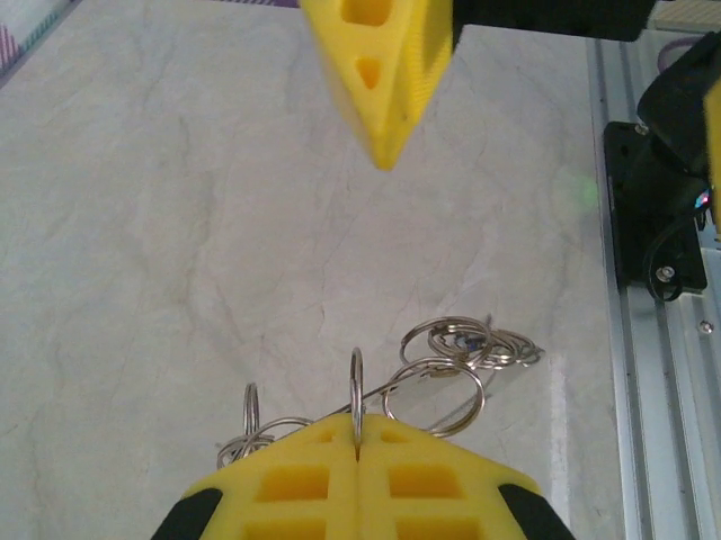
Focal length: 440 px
### dist the spot at (653,124) to the spot at (89,473)? Use inches.
Straight line: 19.6 in.

### Tell which is farther away: the spot at (89,473) or the spot at (178,79).
The spot at (178,79).

### how far away is the spot at (660,196) from the camera in this shot
Use inches.
It's about 14.9 in away.

